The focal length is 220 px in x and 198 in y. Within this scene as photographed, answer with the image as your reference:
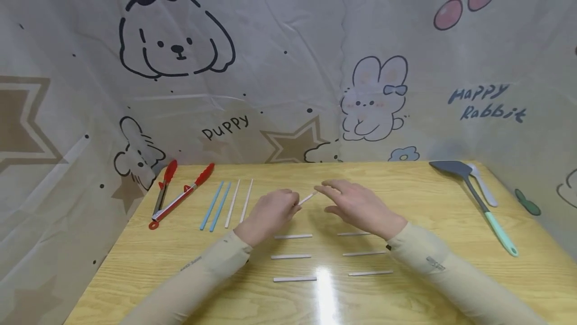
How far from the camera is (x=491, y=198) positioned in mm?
569

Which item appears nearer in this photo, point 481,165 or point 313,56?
point 313,56

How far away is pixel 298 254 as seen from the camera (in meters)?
0.485

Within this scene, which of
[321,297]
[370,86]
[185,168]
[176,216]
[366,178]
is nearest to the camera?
[321,297]

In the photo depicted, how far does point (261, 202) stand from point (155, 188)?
414 mm

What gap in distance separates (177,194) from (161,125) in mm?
213

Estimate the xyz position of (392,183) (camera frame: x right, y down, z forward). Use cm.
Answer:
(29.1, 6.3, 62.7)

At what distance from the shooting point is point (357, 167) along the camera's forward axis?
0.682 meters

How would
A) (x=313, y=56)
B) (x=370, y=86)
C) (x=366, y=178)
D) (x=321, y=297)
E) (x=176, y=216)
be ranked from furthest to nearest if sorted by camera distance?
(x=366, y=178) → (x=176, y=216) → (x=370, y=86) → (x=313, y=56) → (x=321, y=297)

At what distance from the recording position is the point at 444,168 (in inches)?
25.72

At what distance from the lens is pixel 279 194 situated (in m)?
0.416

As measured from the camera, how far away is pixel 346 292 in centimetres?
41.8

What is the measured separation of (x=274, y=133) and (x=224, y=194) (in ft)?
0.770

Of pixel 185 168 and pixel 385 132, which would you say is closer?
pixel 385 132

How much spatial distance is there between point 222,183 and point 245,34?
42.2 cm

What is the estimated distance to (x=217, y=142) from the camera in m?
0.642

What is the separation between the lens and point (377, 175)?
2.143 feet

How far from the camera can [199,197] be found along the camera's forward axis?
2.011 ft

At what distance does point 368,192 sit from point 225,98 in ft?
1.305

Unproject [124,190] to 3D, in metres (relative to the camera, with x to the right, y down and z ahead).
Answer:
(-0.403, 0.073, 0.541)

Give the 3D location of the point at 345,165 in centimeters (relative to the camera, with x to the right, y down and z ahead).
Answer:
(17.8, 0.7, 69.2)

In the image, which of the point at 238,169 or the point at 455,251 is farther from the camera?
the point at 238,169

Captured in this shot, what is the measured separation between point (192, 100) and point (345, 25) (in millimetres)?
384
